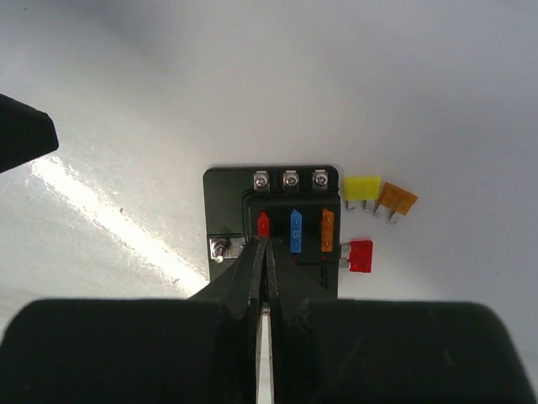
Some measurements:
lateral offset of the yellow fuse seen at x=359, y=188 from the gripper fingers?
5.2 cm right
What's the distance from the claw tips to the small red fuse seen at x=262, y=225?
1.1 cm
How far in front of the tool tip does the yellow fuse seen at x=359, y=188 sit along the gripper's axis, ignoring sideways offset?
3.7 cm
